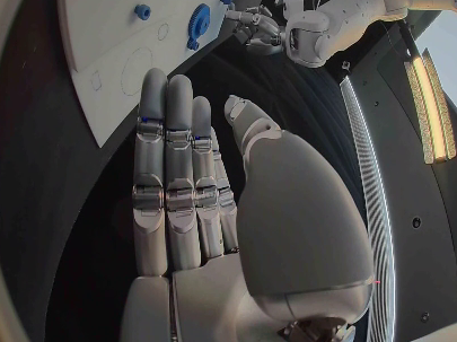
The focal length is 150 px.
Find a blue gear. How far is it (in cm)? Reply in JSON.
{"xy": [200, 19], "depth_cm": 22.9}
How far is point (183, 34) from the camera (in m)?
0.228
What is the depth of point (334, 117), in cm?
166.6
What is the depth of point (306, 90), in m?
1.447
